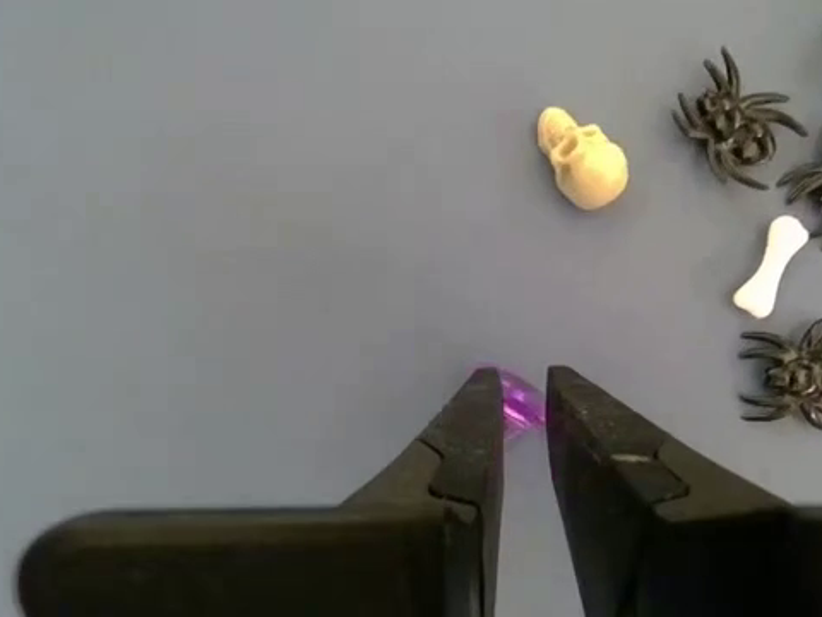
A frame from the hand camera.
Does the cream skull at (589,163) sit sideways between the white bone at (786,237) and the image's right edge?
no
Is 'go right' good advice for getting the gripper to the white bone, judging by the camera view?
yes
